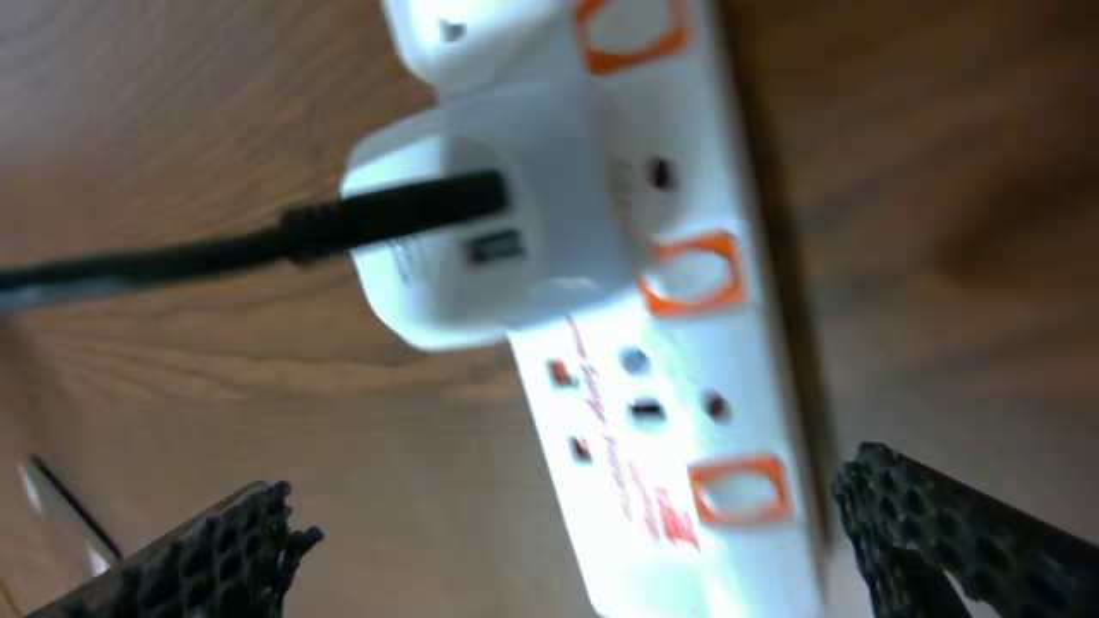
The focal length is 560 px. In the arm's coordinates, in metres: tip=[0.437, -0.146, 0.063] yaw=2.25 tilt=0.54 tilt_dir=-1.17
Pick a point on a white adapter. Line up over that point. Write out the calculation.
White adapter: pixel (474, 280)
Where the gripper would land: (653, 391)
Gap right in the picture ≈ -0.026 m
Gap up in the picture ≈ 0.033 m
Picture right, in the arm's axes = (cos(yaw), sin(yaw)) = (cos(2.25), sin(2.25)) = (-0.628, 0.778)
Picture up, in the arm's axes = (-sin(yaw), cos(yaw)) = (-0.778, -0.628)
Move = gap right × picture right + gap up × picture up = -0.026 × (-0.628, 0.778) + 0.033 × (-0.778, -0.628) = (-0.009, -0.041) m
Goal = tip + move = (0.437, -0.146) + (-0.009, -0.041) = (0.428, -0.187) m
Length of the move = √((-0.009)² + (-0.041)²) = 0.042 m
Lined up before moving (within 0.02 m)? 0.042 ≥ 0.02, so no
